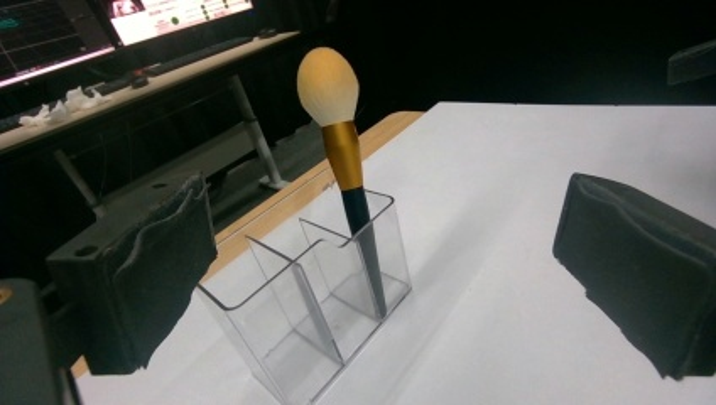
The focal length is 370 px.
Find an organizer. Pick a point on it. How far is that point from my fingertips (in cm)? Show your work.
Where the fingertips would meet: pixel (374, 186), depth ~ 10.8 cm
Organizer: pixel (289, 297), depth ~ 20.0 cm
Ahead = object depth - fingertip depth = 20.0 - 10.8 = 9.2 cm
Right of the fingertips ~ -4.2 cm
Down from the fingertips ~ 5.6 cm
Total distance = sqrt(ahead**2 + right**2 + down**2) = sqrt(9.2**2 + (-4.2)**2 + 5.6**2) = 11.6 cm
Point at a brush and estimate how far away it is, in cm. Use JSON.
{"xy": [326, 80], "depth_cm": 23.1}
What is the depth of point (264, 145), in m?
1.87
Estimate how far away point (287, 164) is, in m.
2.28
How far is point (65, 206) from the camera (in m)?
1.36
